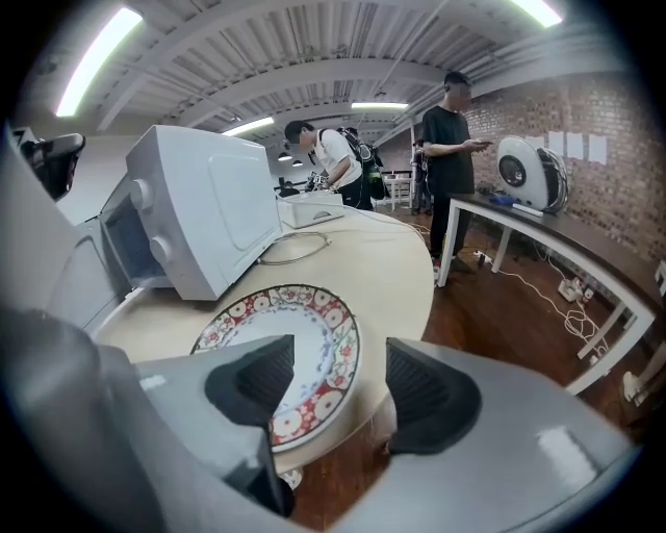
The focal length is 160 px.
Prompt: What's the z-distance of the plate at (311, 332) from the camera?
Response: 5.8in from the camera.

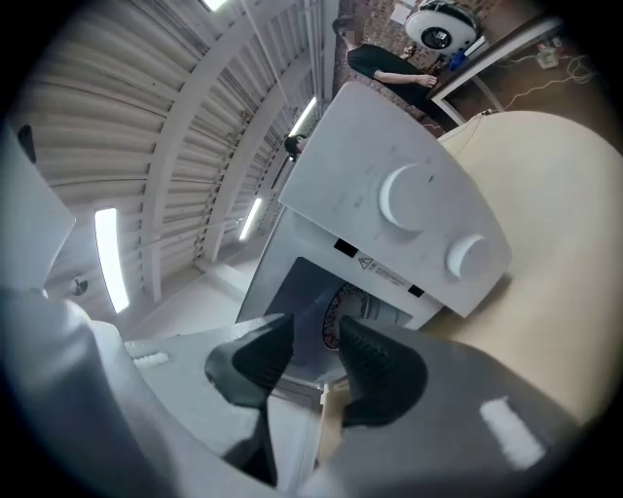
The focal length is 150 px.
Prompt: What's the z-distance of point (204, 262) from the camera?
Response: 114.5in from the camera.

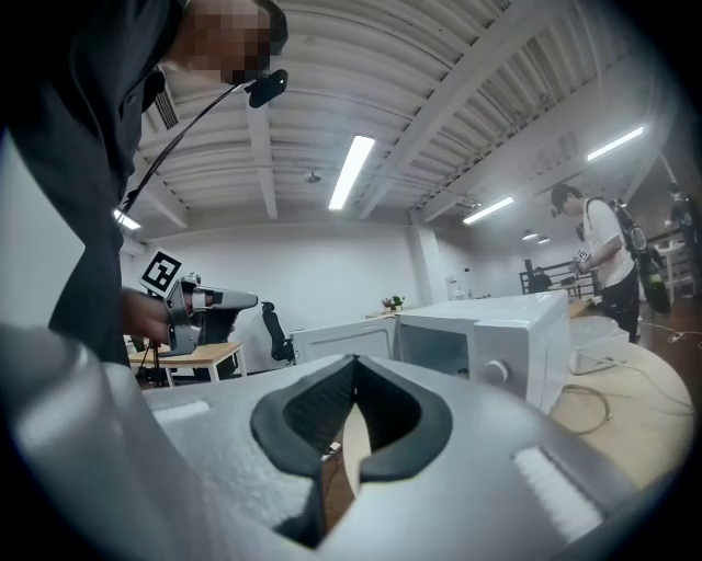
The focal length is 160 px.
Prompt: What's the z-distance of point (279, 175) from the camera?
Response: 80.5in from the camera.

